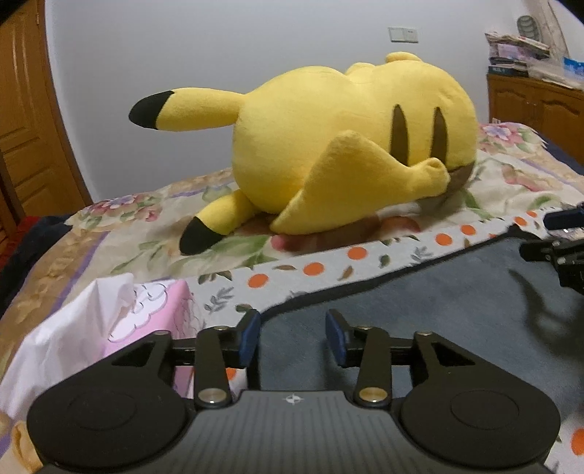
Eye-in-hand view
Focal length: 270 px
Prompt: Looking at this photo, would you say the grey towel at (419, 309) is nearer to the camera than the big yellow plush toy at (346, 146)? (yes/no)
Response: yes

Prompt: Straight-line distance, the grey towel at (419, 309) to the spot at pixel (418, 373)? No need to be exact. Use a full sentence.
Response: Between the grey towel at (419, 309) and the spot at pixel (418, 373), the distance is 12 centimeters.

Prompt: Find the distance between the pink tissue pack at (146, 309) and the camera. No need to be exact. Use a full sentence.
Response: The pink tissue pack at (146, 309) lies at roughly 17 centimeters from the camera.

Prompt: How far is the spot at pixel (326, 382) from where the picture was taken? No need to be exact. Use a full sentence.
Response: From the lens, the spot at pixel (326, 382) is about 15 centimeters away.

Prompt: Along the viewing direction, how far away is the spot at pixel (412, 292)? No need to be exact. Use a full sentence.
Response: Relative to the camera, the spot at pixel (412, 292) sits at a depth of 21 centimeters.

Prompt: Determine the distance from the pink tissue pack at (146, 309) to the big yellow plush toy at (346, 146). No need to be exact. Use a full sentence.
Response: As the crow flies, the pink tissue pack at (146, 309) to the big yellow plush toy at (346, 146) is 22 centimeters.

